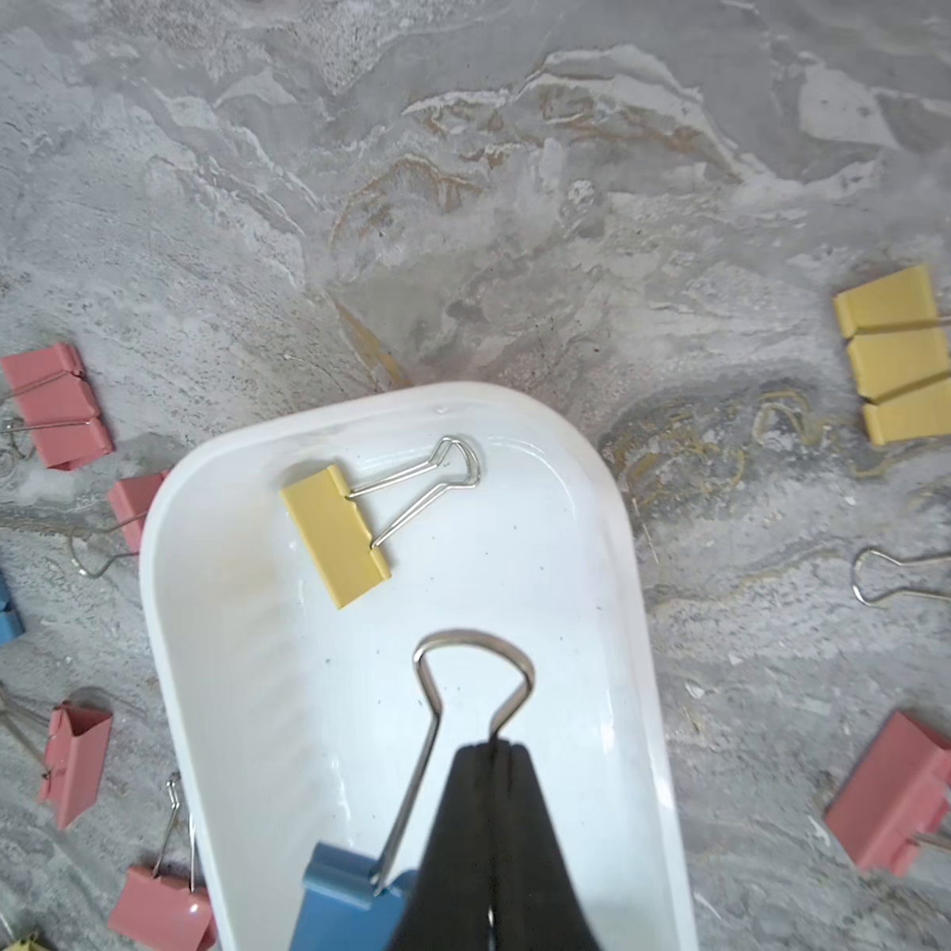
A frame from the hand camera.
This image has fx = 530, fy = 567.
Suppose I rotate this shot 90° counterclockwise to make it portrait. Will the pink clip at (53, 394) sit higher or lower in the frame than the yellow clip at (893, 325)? lower
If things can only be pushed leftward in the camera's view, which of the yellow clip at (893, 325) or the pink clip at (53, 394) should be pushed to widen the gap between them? the pink clip
